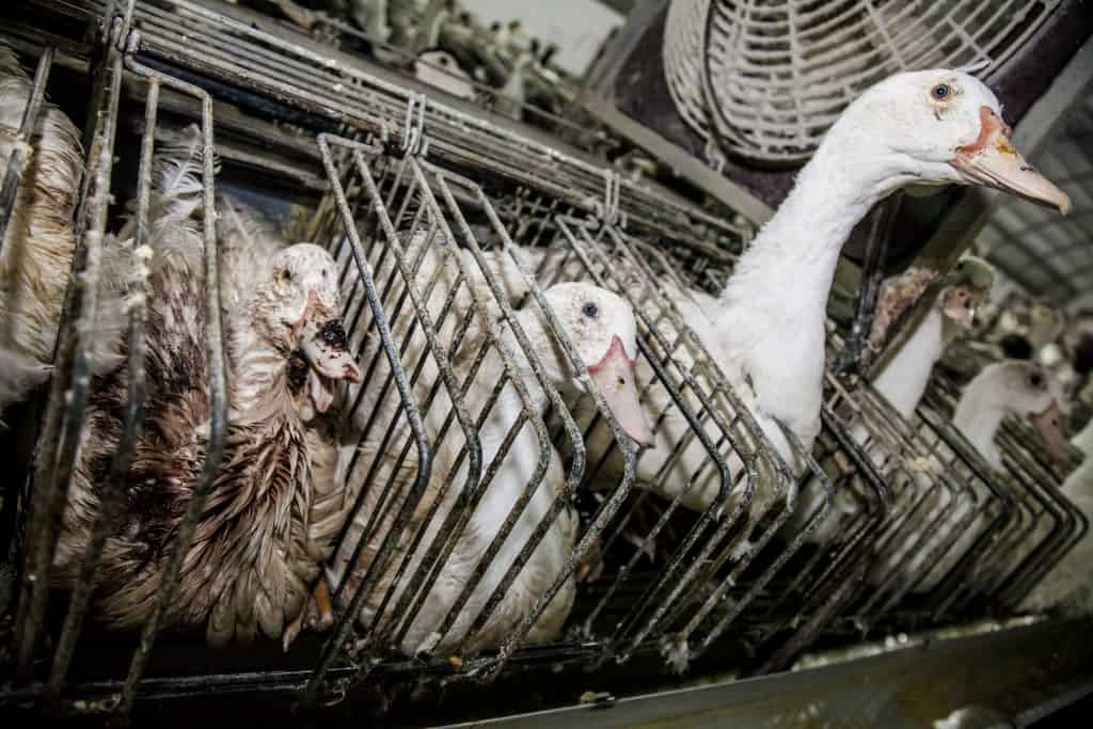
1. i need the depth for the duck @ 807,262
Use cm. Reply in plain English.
From the lens, the duck @ 807,262 is about 43.4 centimeters away.
